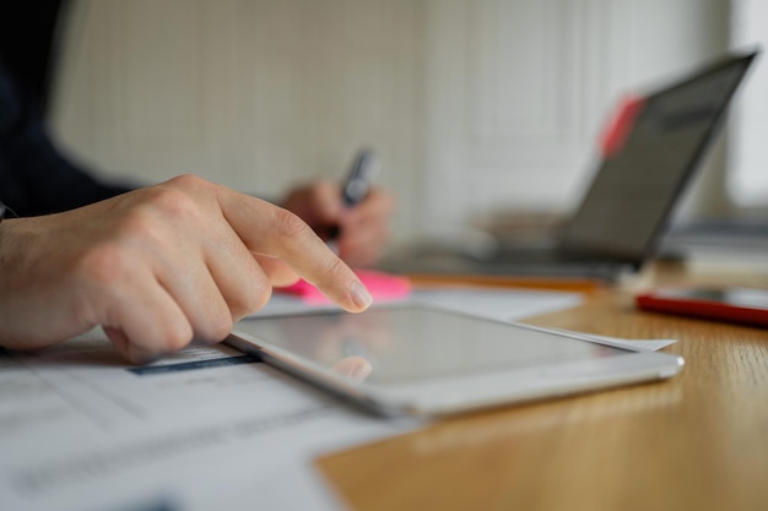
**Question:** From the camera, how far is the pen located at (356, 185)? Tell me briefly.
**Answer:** 86.4 cm, roughly.

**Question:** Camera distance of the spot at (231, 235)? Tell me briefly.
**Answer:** Maybe 49.2 cm.

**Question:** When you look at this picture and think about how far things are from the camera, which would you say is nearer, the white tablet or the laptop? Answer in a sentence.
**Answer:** I'd say the white tablet.

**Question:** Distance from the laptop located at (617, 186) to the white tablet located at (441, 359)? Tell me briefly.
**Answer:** About 41.7 cm.

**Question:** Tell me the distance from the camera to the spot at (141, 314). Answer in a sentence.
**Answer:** It's roughly 46.0 cm from the lens.

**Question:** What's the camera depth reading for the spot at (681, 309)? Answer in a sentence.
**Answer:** I'd estimate 59.9 cm.

